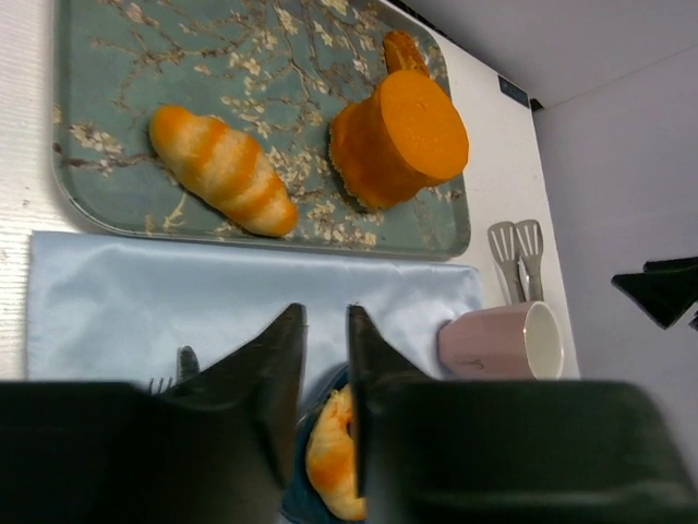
The bread near (x=216, y=161) is positioned to the gripper's left.
The side-to-side move that centers the gripper on the flowered tray near (x=275, y=66) is 58 millimetres left.
The large orange cylinder cake near (x=398, y=142) is located 251 millimetres from the end effector's fingertips.
The fingertips would come level with the bread near (x=216, y=161) after a forward move of 168 millimetres.
The horizontal offset in the image from the tool tip to the pale blue cloth near (x=115, y=302) is 139 millimetres left.
